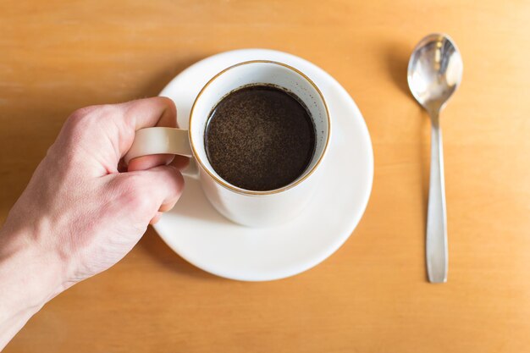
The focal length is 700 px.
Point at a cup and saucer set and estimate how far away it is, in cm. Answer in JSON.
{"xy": [271, 213], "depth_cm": 37.7}
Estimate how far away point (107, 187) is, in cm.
35.4
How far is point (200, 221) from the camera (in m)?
0.40
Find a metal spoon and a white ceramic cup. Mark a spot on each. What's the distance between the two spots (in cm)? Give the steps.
Metal spoon: at (433, 97), depth ≈ 43.7 cm
White ceramic cup: at (196, 150), depth ≈ 34.9 cm
Gap across the image ≈ 14.2 cm
Depth gap = 43.7 - 34.9 = 8.8 cm
Straight-line distance = √(gap across the image² + depth gap²) = √(14.2² + 8.8²) = 16.7 cm
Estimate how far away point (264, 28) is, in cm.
44.8
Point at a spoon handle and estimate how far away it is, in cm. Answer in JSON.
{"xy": [436, 209], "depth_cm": 42.2}
